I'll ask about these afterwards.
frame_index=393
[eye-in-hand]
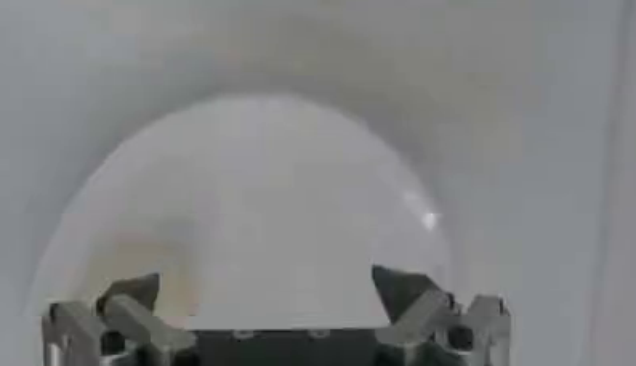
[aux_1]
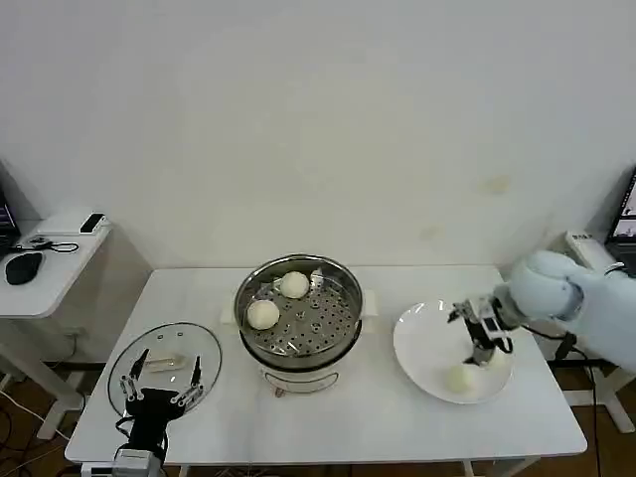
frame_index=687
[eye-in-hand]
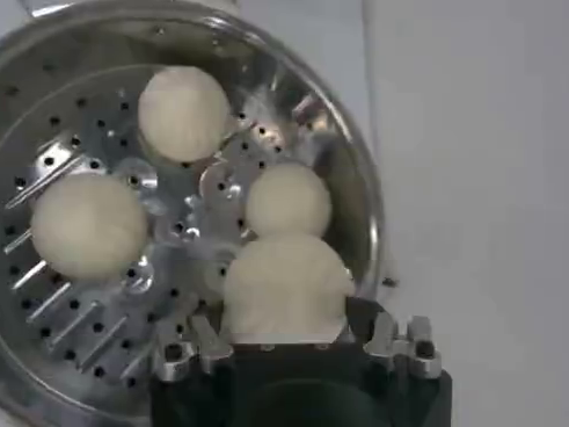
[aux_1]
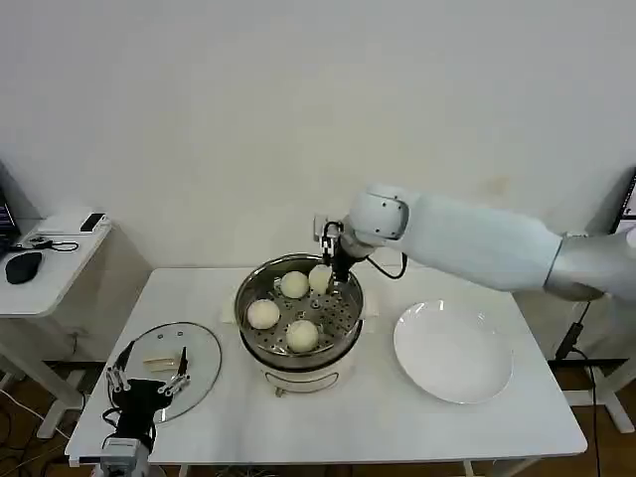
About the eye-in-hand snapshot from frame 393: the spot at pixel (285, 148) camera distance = 0.38 meters
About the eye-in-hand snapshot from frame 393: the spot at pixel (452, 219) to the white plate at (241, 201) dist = 0.18 meters
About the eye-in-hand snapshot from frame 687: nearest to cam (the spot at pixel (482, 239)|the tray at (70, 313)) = The tray at (70, 313)
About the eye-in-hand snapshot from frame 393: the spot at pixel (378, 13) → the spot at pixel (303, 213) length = 0.17 meters
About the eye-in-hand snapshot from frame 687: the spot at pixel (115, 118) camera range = 0.30 meters
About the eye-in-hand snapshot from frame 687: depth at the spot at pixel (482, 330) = 0.49 meters
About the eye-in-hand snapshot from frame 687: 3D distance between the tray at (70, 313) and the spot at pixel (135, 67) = 0.20 meters
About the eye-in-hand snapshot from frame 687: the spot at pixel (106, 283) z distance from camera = 0.27 meters
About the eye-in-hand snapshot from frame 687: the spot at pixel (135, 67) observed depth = 0.31 meters
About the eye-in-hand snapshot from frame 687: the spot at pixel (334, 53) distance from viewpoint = 0.61 meters
